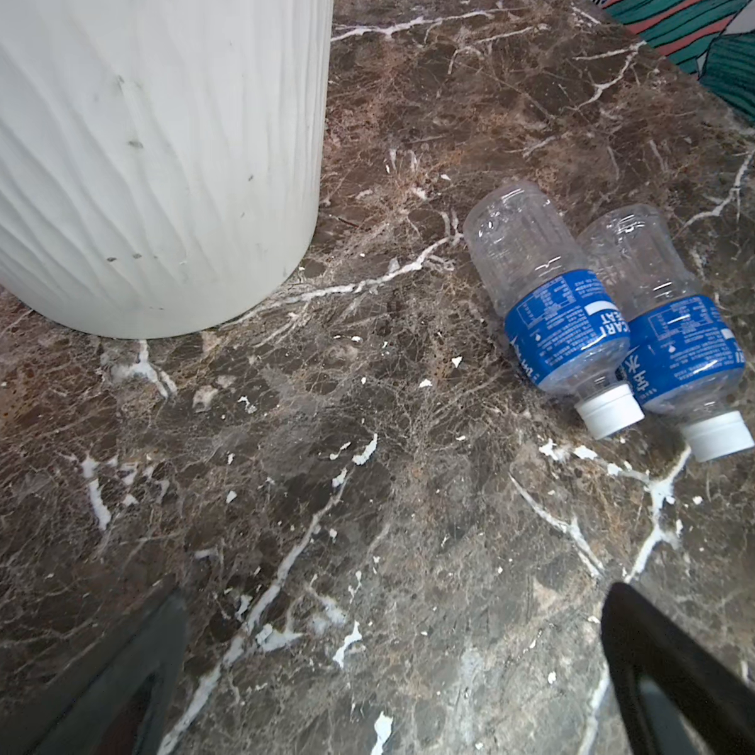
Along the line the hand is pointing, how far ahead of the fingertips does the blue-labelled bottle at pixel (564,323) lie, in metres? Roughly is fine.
0.17 m
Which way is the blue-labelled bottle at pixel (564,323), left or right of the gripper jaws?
right
